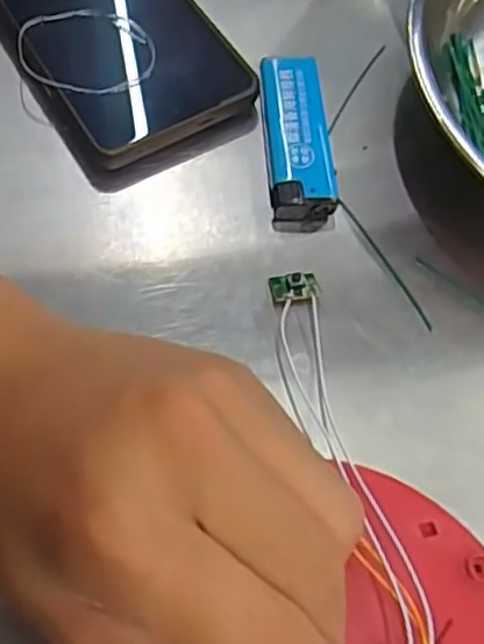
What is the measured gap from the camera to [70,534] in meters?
0.157

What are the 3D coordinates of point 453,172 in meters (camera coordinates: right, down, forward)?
(0.088, -0.067, 0.327)

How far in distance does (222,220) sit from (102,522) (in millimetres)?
154

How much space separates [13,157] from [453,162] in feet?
0.618

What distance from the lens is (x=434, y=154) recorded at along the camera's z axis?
32.7 centimetres

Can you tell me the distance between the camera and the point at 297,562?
182 mm

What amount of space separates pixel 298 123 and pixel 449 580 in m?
0.166

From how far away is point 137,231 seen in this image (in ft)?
0.910

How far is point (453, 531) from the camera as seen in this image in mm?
248

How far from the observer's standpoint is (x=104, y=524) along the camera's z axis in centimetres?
15.4

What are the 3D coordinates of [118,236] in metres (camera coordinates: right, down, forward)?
(-0.049, -0.034, 0.275)

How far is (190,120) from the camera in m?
0.283

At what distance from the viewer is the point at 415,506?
25.0 centimetres

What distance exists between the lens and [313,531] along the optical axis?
187 millimetres

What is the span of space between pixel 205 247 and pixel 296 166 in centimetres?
4.7

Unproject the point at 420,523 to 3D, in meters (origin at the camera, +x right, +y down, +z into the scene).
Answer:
(0.052, 0.060, 0.248)
